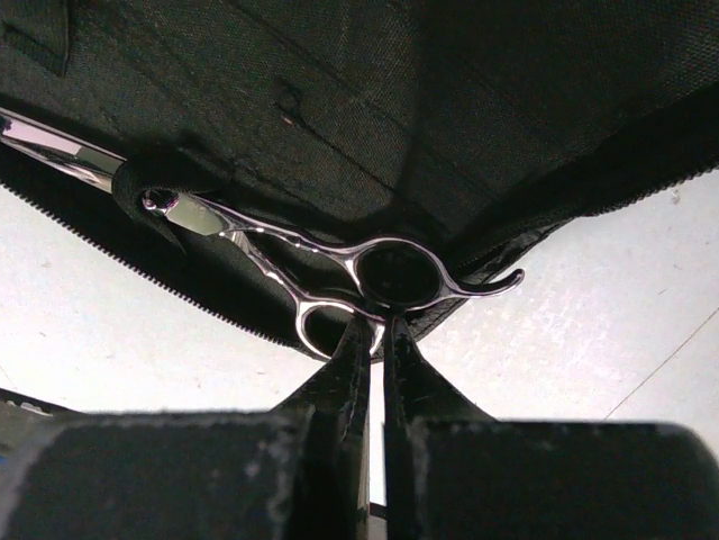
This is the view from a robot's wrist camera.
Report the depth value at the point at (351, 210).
12.6 cm
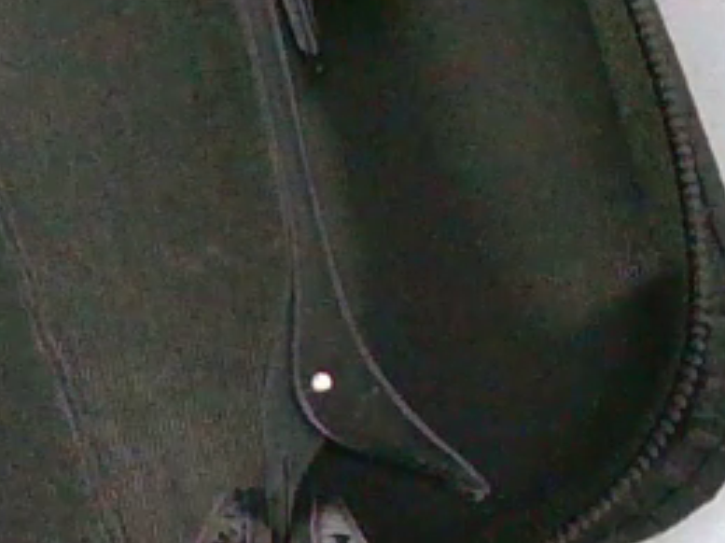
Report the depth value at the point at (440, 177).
14.5 cm
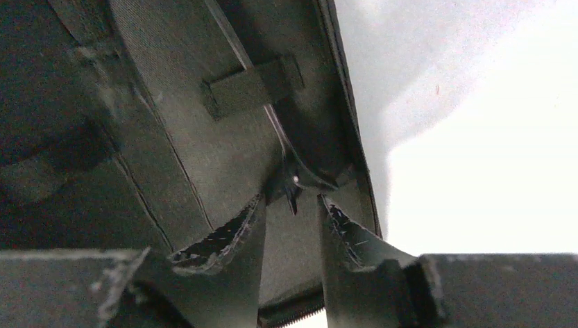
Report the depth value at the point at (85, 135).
12.5 cm
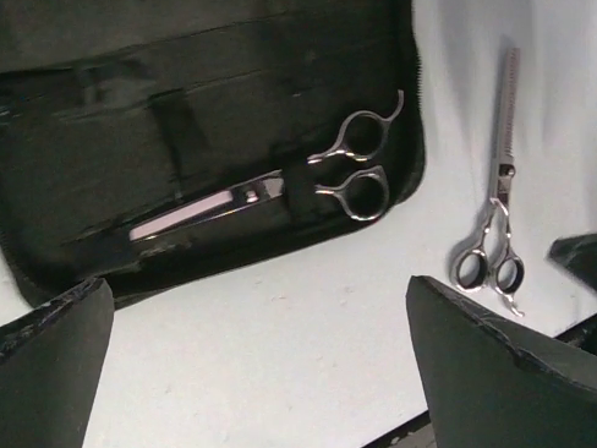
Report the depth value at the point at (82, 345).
12.2 cm
